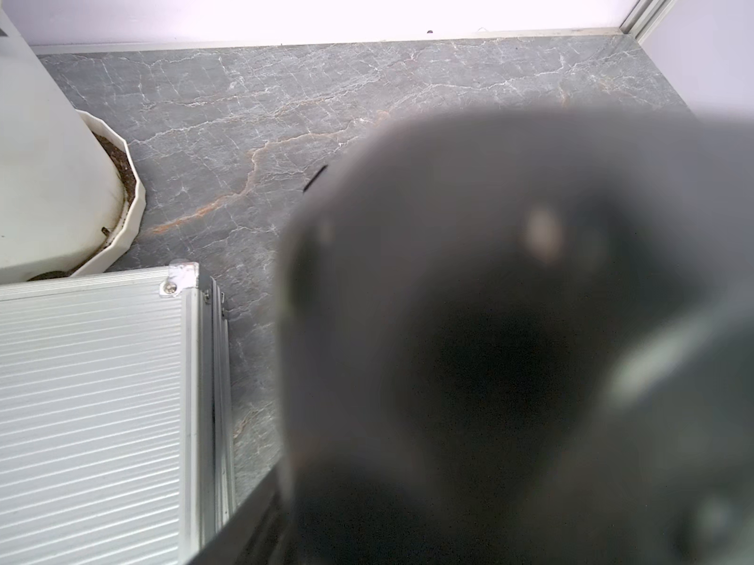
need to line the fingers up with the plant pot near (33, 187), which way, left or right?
Left, that's it.

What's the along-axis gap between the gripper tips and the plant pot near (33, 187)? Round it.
Still 12 cm.

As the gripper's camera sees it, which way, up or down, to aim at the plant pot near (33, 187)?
Up, in the camera frame.

